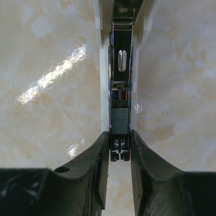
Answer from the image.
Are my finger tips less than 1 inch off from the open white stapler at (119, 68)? no
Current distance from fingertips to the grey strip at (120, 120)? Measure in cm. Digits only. 2.0
